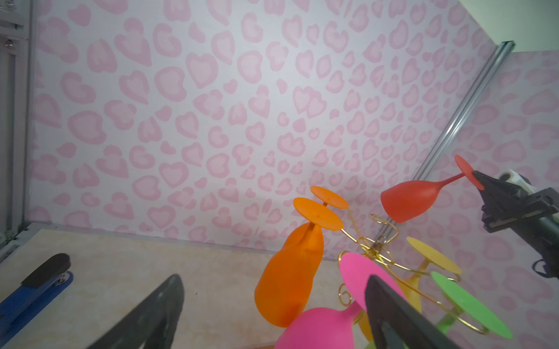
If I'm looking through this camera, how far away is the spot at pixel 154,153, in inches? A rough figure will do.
20 in.
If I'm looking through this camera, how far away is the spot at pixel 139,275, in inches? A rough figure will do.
18 in.
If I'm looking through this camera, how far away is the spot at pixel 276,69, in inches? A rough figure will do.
21 in.
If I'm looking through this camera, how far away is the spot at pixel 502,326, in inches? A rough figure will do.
8 in.
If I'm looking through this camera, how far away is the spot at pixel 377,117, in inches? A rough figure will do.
27 in.
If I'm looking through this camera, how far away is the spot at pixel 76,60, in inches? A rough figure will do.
16 in.
